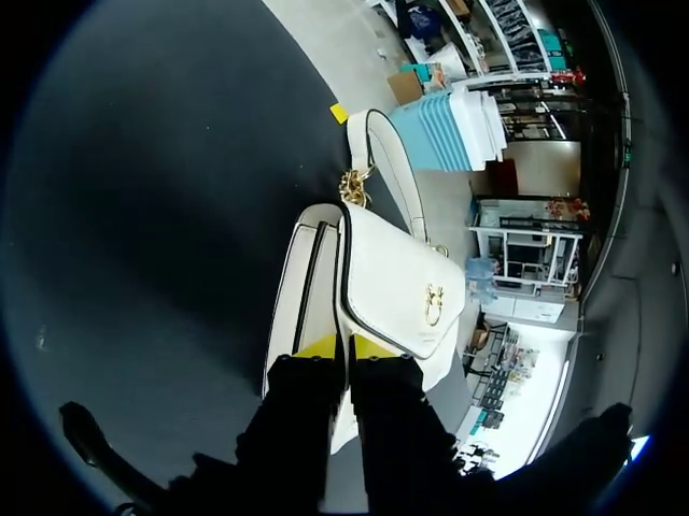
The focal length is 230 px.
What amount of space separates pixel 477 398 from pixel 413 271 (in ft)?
18.412

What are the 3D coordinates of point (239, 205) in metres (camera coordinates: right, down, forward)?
(-0.060, -0.029, 0.119)

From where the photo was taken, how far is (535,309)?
3145 millimetres

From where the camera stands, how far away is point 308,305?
12.1 centimetres

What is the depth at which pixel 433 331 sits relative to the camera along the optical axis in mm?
168

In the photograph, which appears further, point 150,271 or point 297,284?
point 297,284

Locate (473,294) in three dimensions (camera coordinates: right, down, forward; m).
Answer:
(2.123, 0.625, 3.295)

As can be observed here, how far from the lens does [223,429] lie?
109 mm

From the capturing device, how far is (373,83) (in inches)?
53.96

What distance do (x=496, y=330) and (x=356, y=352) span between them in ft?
19.201

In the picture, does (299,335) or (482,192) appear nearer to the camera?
(299,335)

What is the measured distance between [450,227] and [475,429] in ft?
7.846

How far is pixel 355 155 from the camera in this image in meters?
0.171

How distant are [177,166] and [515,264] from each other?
4229mm

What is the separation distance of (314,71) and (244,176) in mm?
114

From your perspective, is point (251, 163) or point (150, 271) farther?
point (251, 163)

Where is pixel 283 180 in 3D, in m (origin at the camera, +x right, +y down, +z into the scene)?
(-0.039, -0.049, 0.138)

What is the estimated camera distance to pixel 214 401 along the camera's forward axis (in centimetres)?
10.8

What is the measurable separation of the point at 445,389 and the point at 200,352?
1.831 ft

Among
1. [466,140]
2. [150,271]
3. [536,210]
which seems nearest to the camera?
[150,271]

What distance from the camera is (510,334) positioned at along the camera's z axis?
4.097 m

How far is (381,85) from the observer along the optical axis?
4.759ft

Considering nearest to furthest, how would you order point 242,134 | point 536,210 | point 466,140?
1. point 242,134
2. point 466,140
3. point 536,210
